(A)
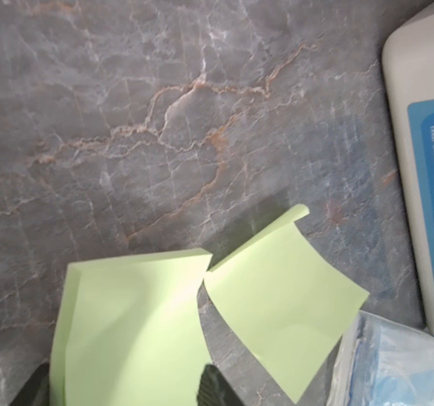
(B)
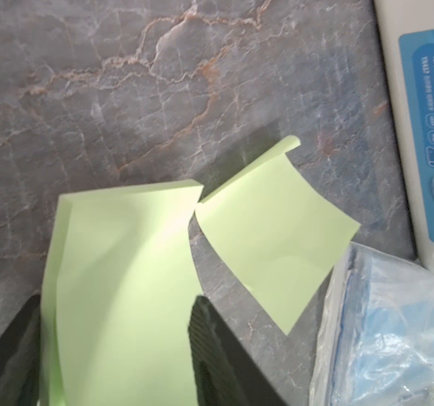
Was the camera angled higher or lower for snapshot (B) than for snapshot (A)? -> lower
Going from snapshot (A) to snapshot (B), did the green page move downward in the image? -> no
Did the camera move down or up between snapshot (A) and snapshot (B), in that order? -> down
